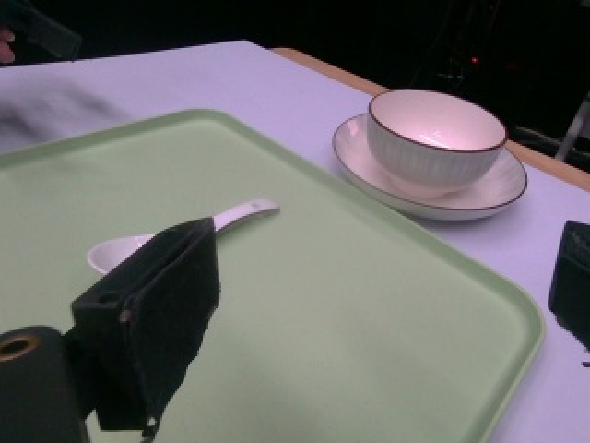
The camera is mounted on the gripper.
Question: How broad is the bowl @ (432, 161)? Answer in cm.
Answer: about 11.0 centimeters

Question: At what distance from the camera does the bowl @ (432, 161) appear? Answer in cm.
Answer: about 29.7 centimeters

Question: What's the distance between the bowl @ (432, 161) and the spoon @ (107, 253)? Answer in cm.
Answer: about 22.4 centimeters

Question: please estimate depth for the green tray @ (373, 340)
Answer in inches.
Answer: about 9.2 inches

